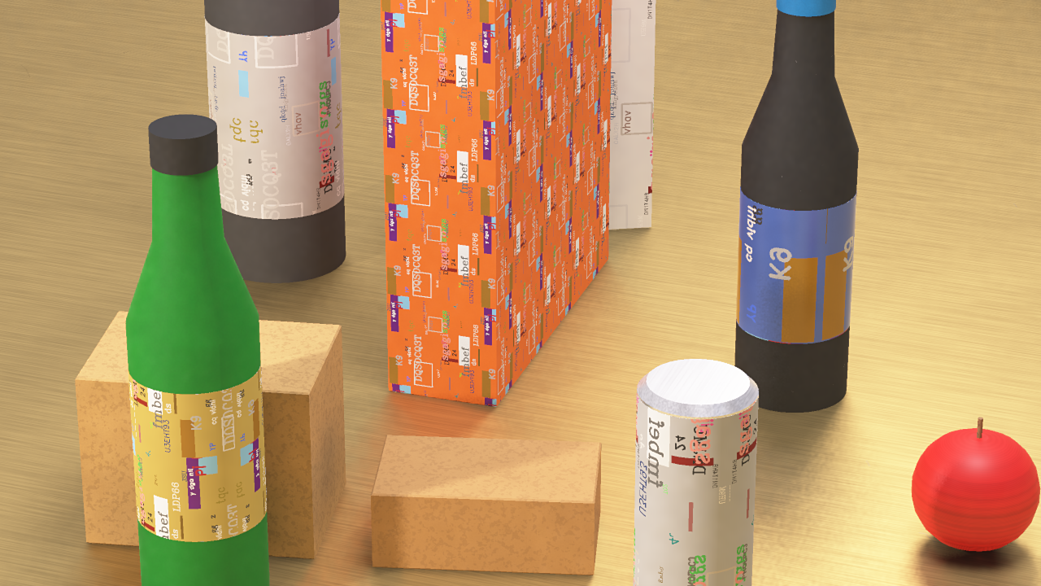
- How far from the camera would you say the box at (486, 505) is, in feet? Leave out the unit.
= 4.6
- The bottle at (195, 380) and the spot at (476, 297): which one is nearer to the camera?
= bottle at (195, 380)
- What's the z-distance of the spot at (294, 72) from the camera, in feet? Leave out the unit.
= 5.5
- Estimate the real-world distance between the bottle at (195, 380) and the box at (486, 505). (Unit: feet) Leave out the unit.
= 0.5
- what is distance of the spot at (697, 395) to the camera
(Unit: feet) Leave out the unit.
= 4.2
